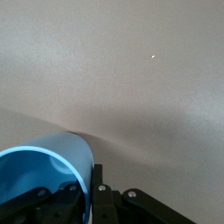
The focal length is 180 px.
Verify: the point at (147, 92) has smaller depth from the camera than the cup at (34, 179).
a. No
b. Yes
a. No
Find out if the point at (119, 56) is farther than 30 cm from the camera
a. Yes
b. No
b. No
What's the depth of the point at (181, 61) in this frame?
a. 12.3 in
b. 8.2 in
b. 8.2 in
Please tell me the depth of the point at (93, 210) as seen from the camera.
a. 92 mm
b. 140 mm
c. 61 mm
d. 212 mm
a. 92 mm
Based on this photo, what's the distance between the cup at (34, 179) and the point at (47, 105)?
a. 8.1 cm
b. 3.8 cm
a. 8.1 cm
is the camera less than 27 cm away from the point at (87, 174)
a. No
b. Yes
b. Yes
